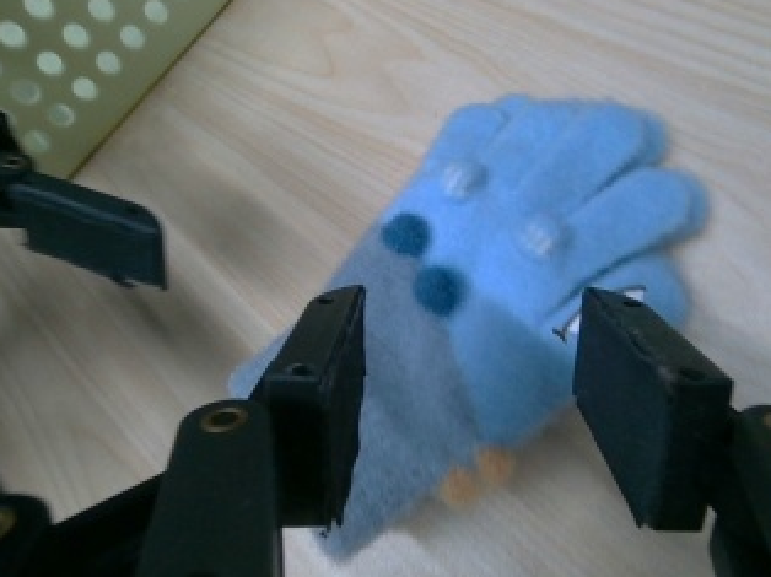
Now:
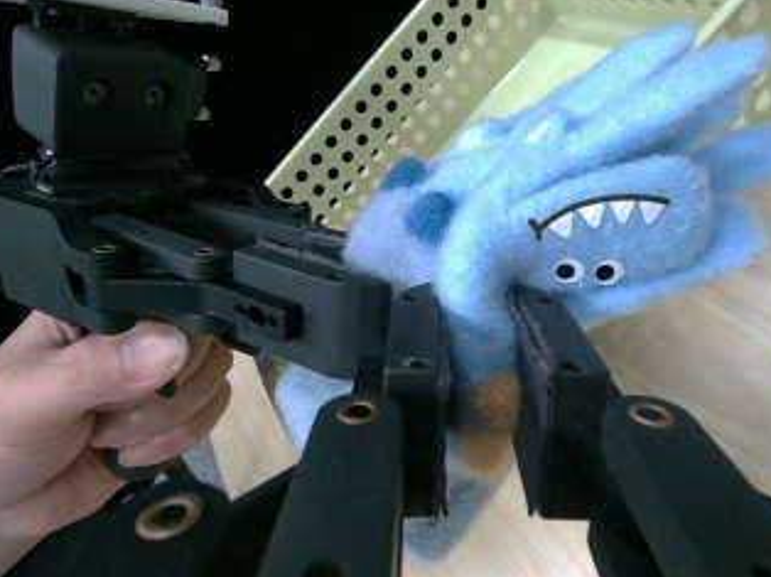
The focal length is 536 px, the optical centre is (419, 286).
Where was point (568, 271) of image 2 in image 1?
moved
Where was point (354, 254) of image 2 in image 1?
moved
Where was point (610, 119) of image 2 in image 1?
moved
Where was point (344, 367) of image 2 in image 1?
moved
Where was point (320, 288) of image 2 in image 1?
moved
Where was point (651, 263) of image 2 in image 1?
moved
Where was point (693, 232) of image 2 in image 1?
moved
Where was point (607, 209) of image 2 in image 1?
moved
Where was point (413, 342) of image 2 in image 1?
on the gripper
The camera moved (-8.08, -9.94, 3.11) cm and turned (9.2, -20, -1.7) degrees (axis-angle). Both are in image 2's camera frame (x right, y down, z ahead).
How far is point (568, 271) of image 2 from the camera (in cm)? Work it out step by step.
Same point in image 1: it moved, so can't triangulate
Depth ≈ 9.7 cm
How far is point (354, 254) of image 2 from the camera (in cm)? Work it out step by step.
Same point in image 1: it moved, so can't triangulate
Depth ≈ 11.9 cm
